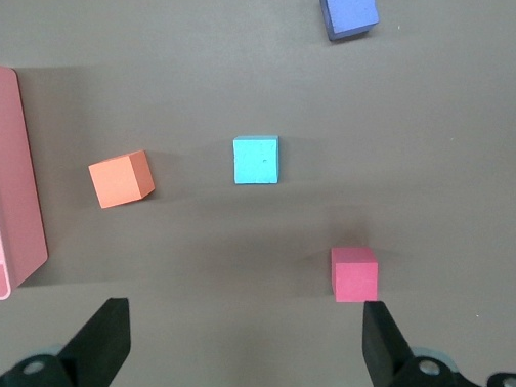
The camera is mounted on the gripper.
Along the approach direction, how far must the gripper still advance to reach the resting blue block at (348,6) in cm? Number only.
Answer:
35.9
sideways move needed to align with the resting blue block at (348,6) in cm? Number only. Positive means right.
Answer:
10.5
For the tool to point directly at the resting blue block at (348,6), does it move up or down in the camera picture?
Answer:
up
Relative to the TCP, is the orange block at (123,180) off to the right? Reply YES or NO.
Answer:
NO
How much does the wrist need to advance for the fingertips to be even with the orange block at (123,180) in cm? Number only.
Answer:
37.5
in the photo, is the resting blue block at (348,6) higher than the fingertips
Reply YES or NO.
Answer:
YES
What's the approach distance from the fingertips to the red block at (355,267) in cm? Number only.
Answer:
37.9
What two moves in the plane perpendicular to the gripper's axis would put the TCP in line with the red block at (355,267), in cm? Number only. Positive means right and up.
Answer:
(12.4, -12.3)
